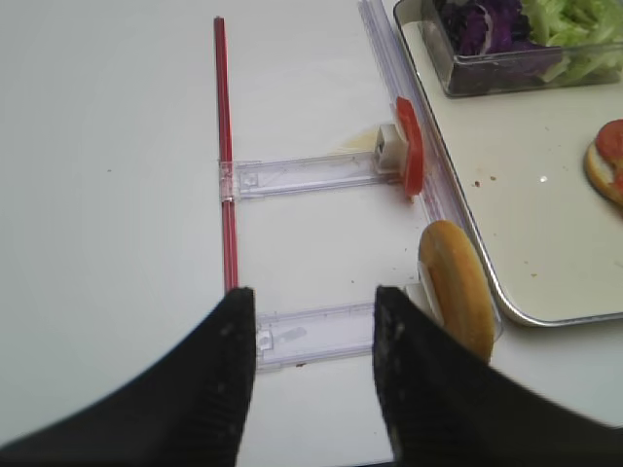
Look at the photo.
1. Pixel (467,184) from pixel (144,273), distance?
A: 69 millimetres
B: 137 millimetres
C: 270 millimetres
D: 533 millimetres
C
2. How far from the camera would you say pixel (365,272) is?
A: 755 millimetres
B: 360 millimetres
B
3. Which one is closer up, pixel (118,212) or pixel (282,56)?
A: pixel (282,56)
B: pixel (118,212)
B
